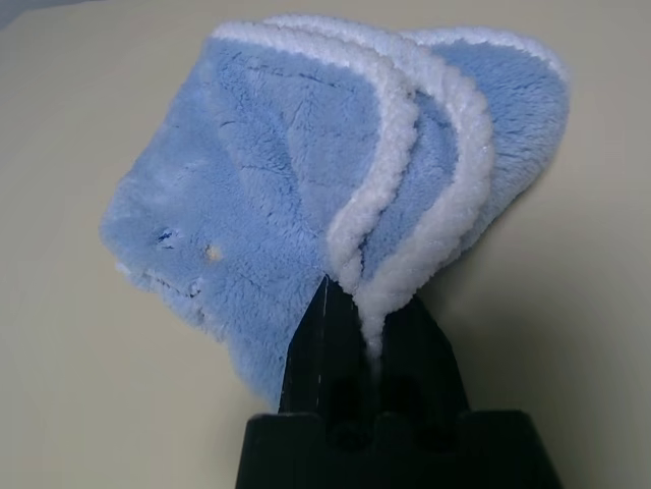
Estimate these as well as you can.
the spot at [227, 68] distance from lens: 18.1 cm
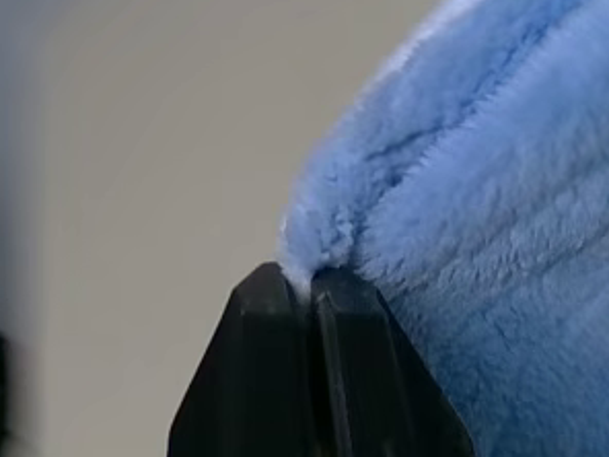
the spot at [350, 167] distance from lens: 12.2 cm
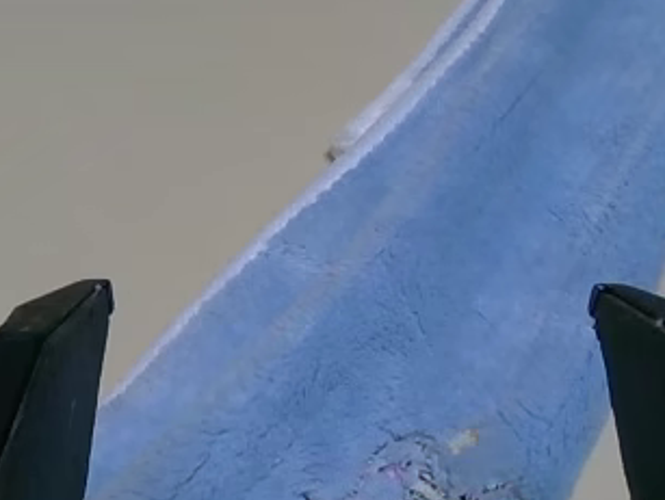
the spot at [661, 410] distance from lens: 10.2 cm
